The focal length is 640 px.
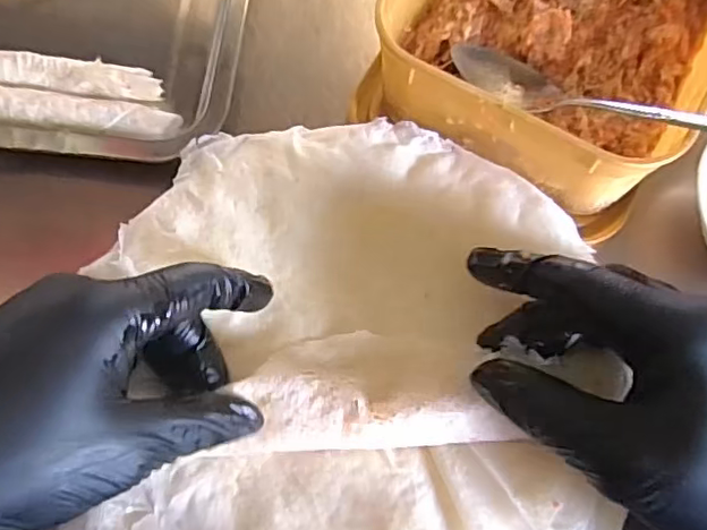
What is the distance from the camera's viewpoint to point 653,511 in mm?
222

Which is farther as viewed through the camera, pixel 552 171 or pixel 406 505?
pixel 552 171

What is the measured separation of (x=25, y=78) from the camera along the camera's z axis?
1.147 ft

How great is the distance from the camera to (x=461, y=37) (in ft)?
1.127

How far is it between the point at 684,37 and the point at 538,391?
0.235m

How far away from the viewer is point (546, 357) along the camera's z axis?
11.04 inches

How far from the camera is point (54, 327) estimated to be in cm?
21.5

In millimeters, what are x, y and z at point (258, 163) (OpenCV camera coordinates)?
(-48, -51, 321)

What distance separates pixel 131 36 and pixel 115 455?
0.271m

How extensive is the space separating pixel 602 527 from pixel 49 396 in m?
0.222

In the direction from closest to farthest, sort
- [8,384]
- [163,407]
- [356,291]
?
1. [8,384]
2. [163,407]
3. [356,291]

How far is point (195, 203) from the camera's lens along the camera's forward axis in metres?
0.313

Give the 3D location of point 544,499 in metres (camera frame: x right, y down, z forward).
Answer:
(0.080, 0.099, 0.270)

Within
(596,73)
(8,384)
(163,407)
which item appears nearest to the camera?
(8,384)

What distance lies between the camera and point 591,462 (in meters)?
0.232

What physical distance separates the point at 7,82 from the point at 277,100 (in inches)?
5.78

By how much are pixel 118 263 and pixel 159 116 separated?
94 mm

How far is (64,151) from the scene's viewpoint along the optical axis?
351 mm

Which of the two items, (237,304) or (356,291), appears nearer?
(237,304)

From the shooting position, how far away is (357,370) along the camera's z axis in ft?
0.936

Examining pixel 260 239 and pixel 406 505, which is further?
pixel 260 239

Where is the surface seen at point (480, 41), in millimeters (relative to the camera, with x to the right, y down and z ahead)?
(69, -120, 346)

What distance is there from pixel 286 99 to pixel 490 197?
13.5 centimetres
